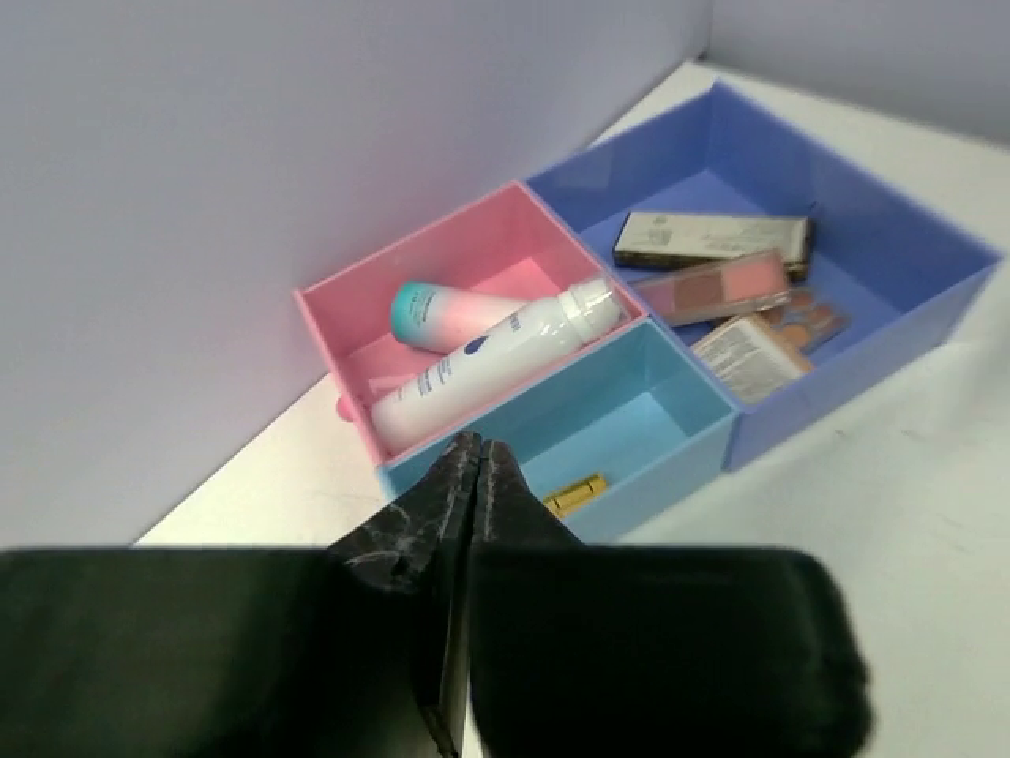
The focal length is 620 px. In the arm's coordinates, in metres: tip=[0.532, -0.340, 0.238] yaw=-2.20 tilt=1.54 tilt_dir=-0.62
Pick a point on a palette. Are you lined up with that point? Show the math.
Palette: pixel (751, 283)
Where the gripper would land if it went straight down: (564, 669)
Gap right in the picture ≈ 0.130 m
Gap up in the picture ≈ 0.204 m
Picture right, in the arm's axes = (cos(yaw), sin(yaw)) = (cos(-2.20), sin(-2.20)) = (-0.589, -0.808)
Picture up, in the arm's axes = (-sin(yaw), cos(yaw)) = (0.808, -0.589)
Move = gap right × picture right + gap up × picture up = 0.130 × (-0.589, -0.808) + 0.204 × (0.808, -0.589) = (0.088, -0.225) m
Goal = tip + move = (0.532, -0.340) + (0.088, -0.225) = (0.620, -0.565) m
Distance to move = √(0.088² + (-0.225)²) = 0.242 m
Lined up (within 0.02 m)? 0.242 ≥ 0.02, so no
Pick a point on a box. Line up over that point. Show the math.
Box: pixel (628, 414)
Where the gripper would land if it went straight down: (564, 669)
Gap right in the picture ≈ 0.048 m
Gap up in the picture ≈ 0.144 m
Picture right, in the arm's axes = (cos(yaw), sin(yaw)) = (cos(-2.20), sin(-2.20)) = (-0.589, -0.808)
Picture up, in the arm's axes = (-sin(yaw), cos(yaw)) = (0.808, -0.589)
Move = gap right × picture right + gap up × picture up = 0.048 × (-0.589, -0.808) + 0.144 × (0.808, -0.589) = (0.088, -0.124) m
Goal = tip + move = (0.532, -0.340) + (0.088, -0.124) = (0.620, -0.464) m
Distance to move = √(0.088² + (-0.124)²) = 0.152 m
Lined up to begin with (within 0.02 m)? 0.152 ≥ 0.02, so no
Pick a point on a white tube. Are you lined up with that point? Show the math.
White tube: pixel (553, 327)
Where the gripper would land if it went straight down: (564, 669)
Gap right in the picture ≈ 0.010 m
Gap up in the picture ≈ 0.149 m
Picture right, in the arm's axes = (cos(yaw), sin(yaw)) = (cos(-2.20), sin(-2.20)) = (-0.589, -0.808)
Picture up, in the arm's axes = (-sin(yaw), cos(yaw)) = (0.808, -0.589)
Move = gap right × picture right + gap up × picture up = 0.010 × (-0.589, -0.808) + 0.149 × (0.808, -0.589) = (0.115, -0.096) m
Goal = tip + move = (0.532, -0.340) + (0.115, -0.096) = (0.647, -0.436) m
Distance to move = √(0.115² + (-0.096)²) = 0.150 m
Lined up (within 0.02 m)? 0.150 ≥ 0.02, so no
